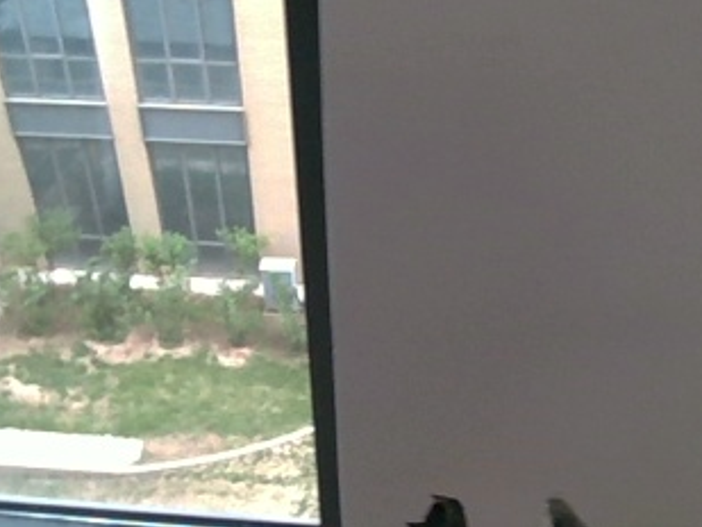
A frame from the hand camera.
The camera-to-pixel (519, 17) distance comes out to 0.326 m.
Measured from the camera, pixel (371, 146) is 0.362 m away.
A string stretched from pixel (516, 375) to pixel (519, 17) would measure 0.165 m.
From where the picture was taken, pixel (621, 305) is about 0.382 m away.
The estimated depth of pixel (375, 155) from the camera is 0.364 m.
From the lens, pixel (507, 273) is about 0.384 m away.
